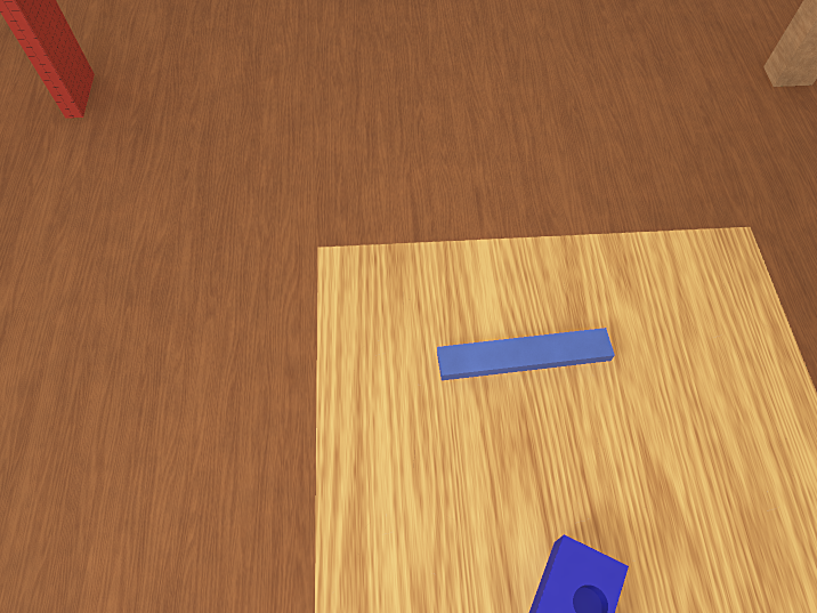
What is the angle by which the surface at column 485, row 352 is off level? 0 deg
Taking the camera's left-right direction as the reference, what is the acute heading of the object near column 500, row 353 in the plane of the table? 7 deg
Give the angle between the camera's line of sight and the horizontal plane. 61 deg
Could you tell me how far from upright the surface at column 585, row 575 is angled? 90 deg
